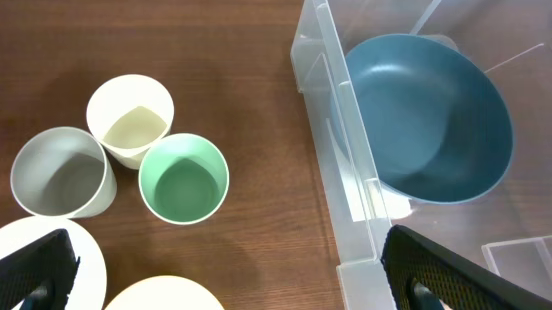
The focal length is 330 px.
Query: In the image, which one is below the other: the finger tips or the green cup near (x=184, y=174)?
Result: the finger tips
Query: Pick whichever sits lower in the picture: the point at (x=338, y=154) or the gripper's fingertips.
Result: the gripper's fingertips
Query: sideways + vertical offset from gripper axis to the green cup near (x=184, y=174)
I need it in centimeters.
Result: 5.2 cm to the left and 12.6 cm down
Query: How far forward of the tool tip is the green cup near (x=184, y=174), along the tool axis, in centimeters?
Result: about 22.5 cm
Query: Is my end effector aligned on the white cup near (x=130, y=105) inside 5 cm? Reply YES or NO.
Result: NO
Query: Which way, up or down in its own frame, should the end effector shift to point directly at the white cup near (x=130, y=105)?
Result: down
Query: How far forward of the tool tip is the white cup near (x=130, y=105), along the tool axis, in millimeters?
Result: about 247 mm
